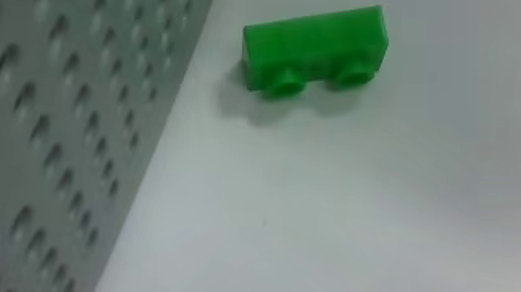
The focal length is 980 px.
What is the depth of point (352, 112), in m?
0.227
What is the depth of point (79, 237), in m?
0.171
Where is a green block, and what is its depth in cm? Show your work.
Position in the image: (339, 49)
Edge pixels: (244, 65), (387, 43)
Size in the image = √((387 − 244)² + (65 − 43)²) = 145 px
Physical size ≈ 3.2 cm
Depth = focal length × physical size / size in the image = 980 × 3.2 / 145 = 21.6 cm
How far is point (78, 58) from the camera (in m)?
0.137
